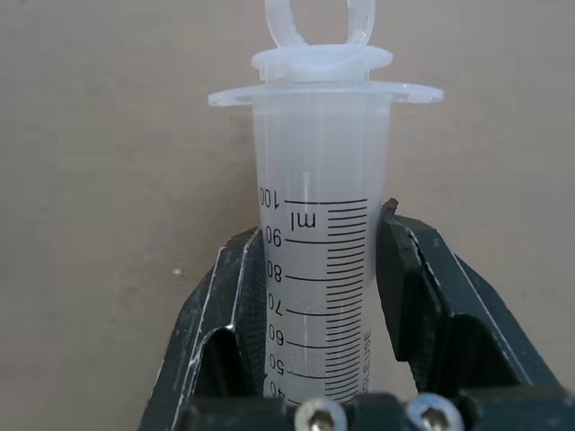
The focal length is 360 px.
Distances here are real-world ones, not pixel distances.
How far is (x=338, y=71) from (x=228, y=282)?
0.053 metres

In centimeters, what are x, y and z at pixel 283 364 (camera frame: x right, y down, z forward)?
(0.0, 4.1, 9.8)

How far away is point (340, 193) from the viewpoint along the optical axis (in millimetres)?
82

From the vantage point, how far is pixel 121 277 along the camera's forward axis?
0.388 ft

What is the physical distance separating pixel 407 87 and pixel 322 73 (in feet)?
0.073

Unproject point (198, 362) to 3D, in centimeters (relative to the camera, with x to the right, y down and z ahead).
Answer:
(-1.4, 2.4, 5.8)

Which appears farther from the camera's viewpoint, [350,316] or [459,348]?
[350,316]

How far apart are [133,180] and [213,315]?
0.238 ft

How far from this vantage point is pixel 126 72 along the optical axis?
4.67 inches

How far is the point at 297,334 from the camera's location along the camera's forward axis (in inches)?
3.70

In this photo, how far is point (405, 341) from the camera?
7.5 centimetres

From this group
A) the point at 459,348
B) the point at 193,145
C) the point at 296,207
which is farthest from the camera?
the point at 193,145

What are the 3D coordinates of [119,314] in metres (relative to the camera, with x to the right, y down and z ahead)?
(-0.055, 0.033, 0.118)

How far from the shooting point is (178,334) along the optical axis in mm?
63

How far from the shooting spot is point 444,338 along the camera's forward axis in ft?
0.202

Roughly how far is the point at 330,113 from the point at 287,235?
0.099 feet

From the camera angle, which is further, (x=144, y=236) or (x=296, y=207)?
(x=144, y=236)

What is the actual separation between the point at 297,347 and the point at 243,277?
0.034 meters

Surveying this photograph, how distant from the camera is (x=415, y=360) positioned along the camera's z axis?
7.2 cm

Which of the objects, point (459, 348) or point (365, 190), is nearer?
point (459, 348)

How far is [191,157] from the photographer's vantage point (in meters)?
0.117

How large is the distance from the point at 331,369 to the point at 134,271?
0.233 ft

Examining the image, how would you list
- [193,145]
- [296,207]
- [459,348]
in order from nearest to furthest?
[459,348] → [296,207] → [193,145]
